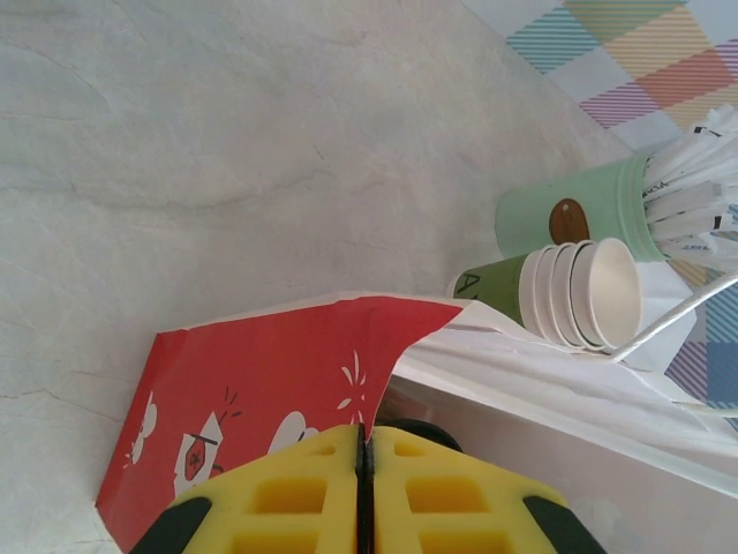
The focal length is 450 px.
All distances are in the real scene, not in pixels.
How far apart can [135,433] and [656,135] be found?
31.87 inches

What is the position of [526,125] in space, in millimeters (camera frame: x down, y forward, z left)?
(-195, 575, -209)

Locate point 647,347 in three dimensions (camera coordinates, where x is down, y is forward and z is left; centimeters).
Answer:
(9.4, 60.8, -38.6)

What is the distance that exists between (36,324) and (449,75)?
44.5 cm

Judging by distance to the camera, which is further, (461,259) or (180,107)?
(461,259)

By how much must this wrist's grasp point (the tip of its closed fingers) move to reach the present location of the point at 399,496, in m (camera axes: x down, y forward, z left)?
(-0.004, -0.028, -0.005)

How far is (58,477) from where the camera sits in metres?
0.259

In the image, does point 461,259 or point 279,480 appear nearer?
point 279,480

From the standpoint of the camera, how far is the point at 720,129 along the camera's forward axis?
358 millimetres

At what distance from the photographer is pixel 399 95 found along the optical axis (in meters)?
0.447

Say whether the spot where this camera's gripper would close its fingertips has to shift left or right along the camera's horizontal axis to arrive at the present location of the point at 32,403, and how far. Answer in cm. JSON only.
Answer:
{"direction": "left", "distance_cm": 18.9}

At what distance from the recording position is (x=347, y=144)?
404 millimetres

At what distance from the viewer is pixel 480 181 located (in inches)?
20.12

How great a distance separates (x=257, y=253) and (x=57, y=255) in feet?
0.421

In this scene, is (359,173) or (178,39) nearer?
(178,39)

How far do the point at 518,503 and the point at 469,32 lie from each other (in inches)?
22.30

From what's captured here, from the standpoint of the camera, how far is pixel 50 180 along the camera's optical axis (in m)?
0.269

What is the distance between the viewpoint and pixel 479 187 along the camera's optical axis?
20.04 inches

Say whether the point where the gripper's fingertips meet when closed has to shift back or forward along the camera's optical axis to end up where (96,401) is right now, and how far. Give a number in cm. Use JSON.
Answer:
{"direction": "forward", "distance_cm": 18.1}

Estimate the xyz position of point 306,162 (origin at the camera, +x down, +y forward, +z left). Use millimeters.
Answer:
(-97, 377, 47)

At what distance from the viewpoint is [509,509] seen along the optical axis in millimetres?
61

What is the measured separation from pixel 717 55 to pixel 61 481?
0.768 m

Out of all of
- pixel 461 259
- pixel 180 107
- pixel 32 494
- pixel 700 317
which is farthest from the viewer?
pixel 700 317

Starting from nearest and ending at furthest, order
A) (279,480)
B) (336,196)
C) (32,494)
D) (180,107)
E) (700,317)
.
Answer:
(279,480) < (32,494) < (180,107) < (336,196) < (700,317)

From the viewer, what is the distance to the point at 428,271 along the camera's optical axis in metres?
0.450

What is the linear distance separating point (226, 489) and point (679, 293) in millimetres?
750

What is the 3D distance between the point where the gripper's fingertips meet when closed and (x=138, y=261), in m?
0.254
